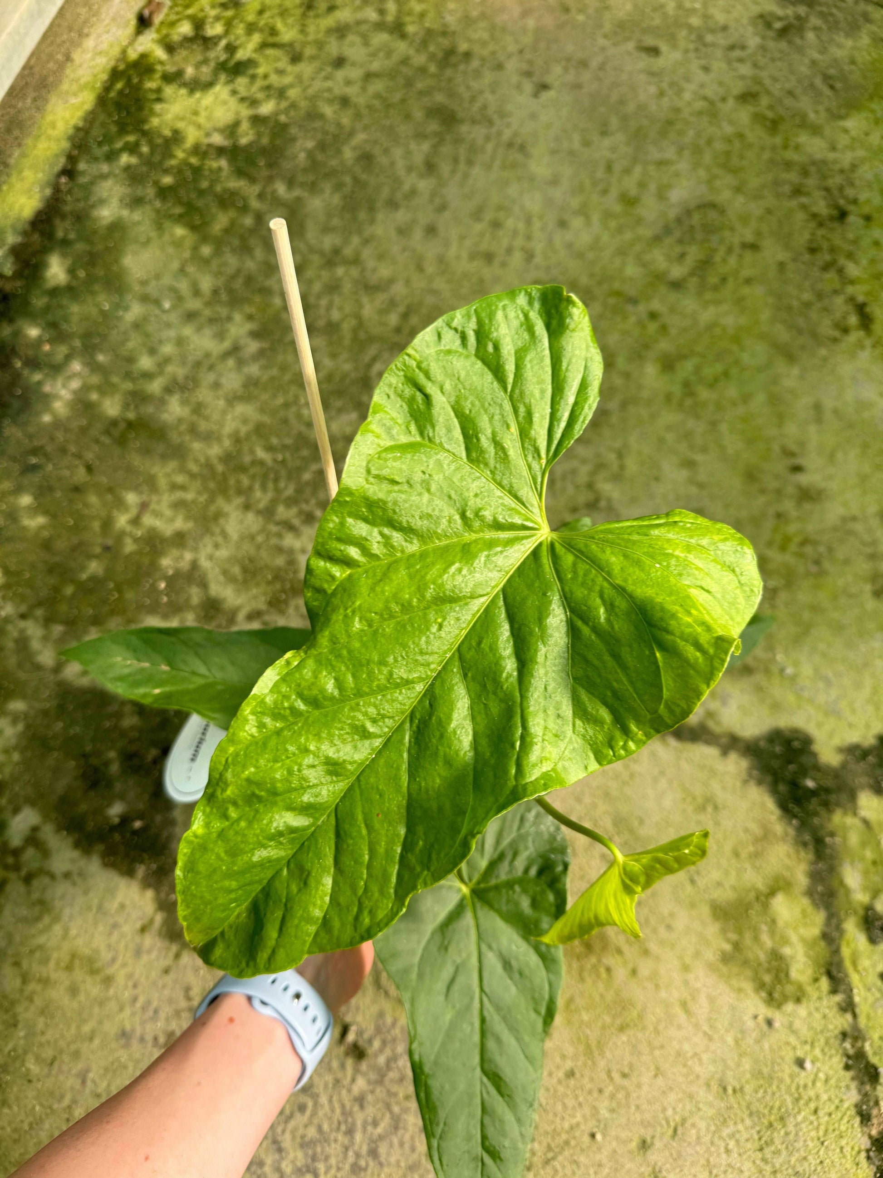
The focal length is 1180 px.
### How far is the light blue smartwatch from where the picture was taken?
Seen from the camera, the light blue smartwatch lies at a depth of 61.8 centimetres.

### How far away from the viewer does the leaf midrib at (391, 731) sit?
The leaf midrib at (391, 731) has a depth from the camera of 44.5 centimetres.

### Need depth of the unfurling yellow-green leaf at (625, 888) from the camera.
The unfurling yellow-green leaf at (625, 888) lies at roughly 46.5 centimetres from the camera.

